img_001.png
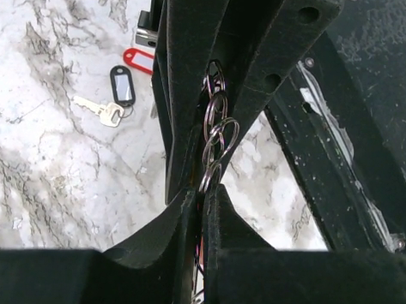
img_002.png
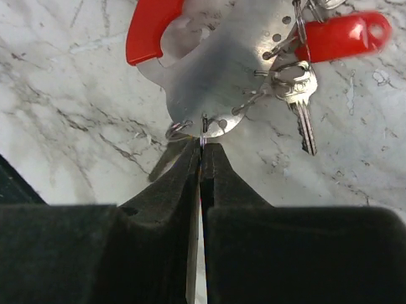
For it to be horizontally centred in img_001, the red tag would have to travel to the right.
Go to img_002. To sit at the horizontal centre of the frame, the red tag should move left.
